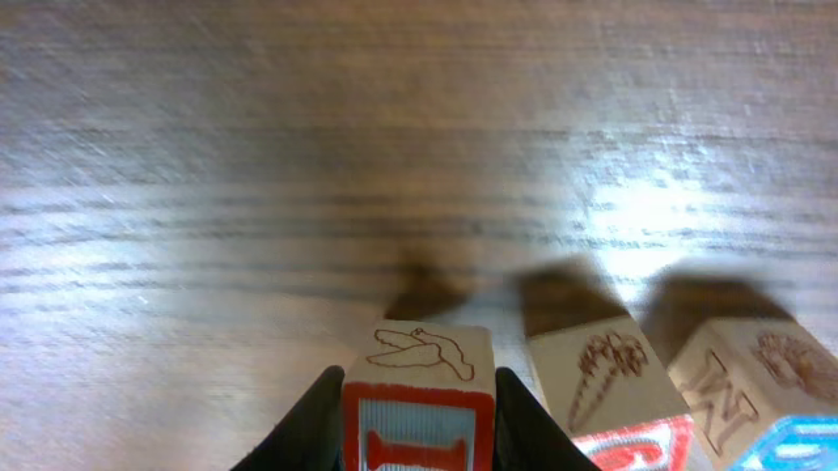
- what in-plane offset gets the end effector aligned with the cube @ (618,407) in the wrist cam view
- Correction is 0.048 m to the right and 0.006 m down.
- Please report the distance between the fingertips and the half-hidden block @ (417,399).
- approx 0.018 m
